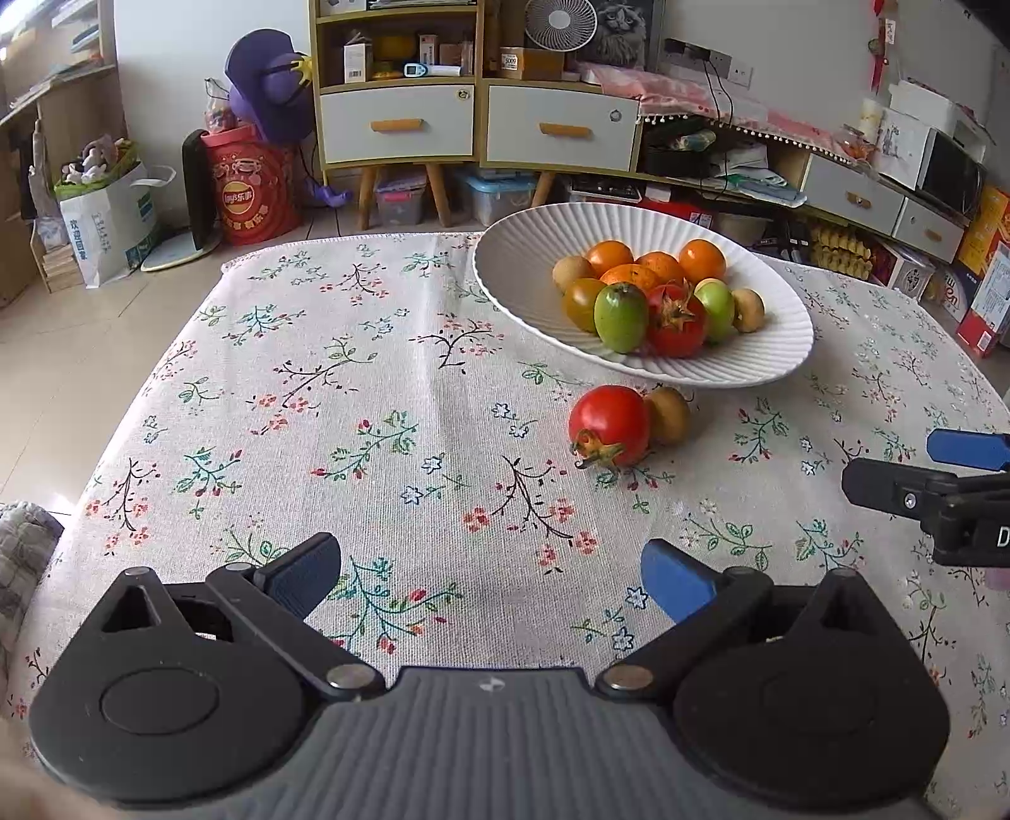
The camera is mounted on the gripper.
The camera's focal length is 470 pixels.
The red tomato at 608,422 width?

1.4 in

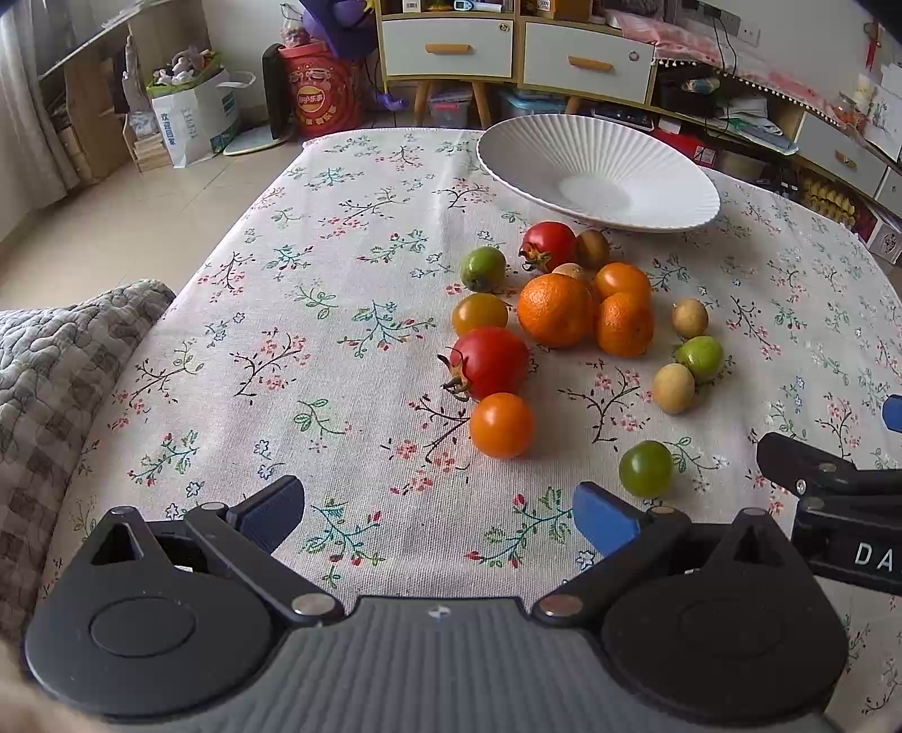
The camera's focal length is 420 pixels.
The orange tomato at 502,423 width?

1.1 in

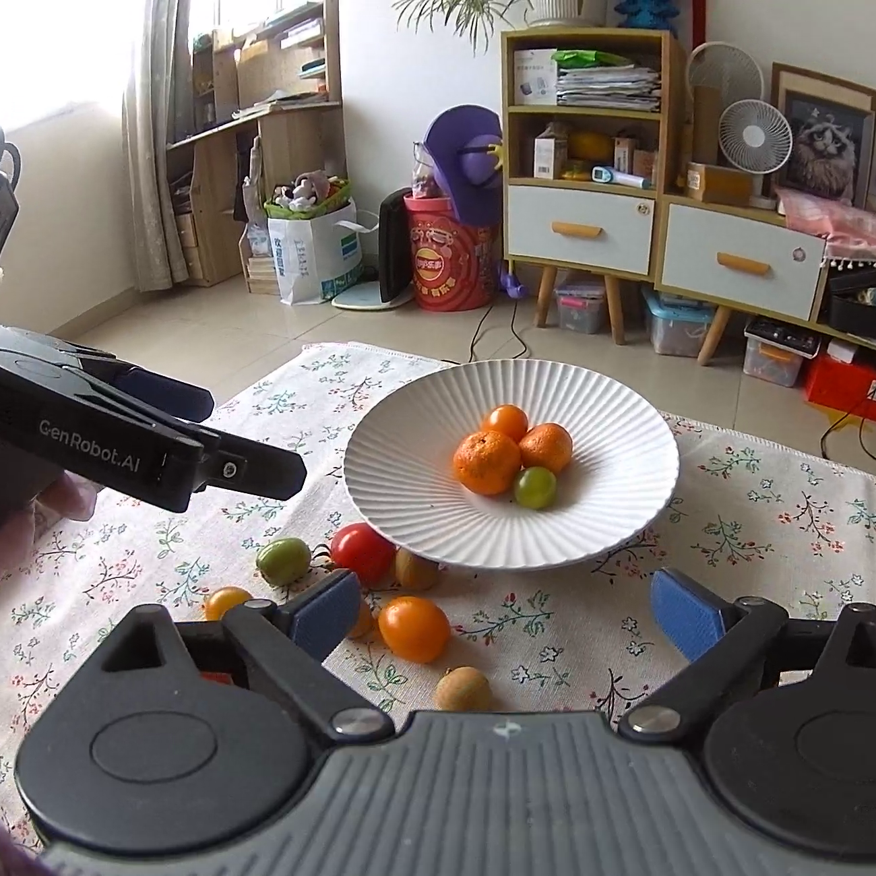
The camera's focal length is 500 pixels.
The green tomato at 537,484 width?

1.0 in

